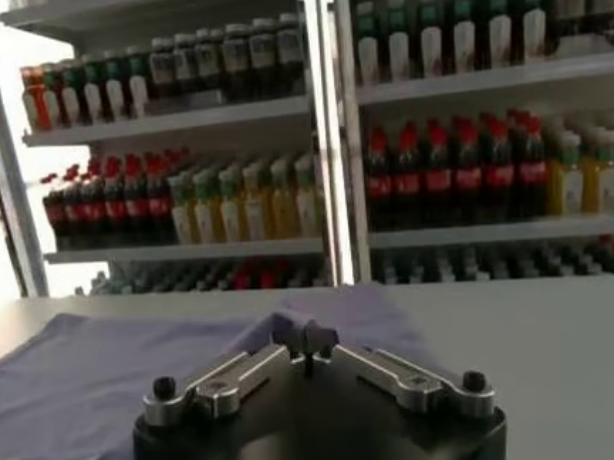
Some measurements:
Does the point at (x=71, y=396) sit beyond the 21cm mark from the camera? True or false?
true
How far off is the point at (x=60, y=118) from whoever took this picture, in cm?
135.3cm
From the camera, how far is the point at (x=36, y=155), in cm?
206.8cm
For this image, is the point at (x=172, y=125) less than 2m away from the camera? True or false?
true
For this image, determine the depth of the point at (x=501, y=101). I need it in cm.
137.8cm
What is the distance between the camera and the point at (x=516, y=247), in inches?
52.8in
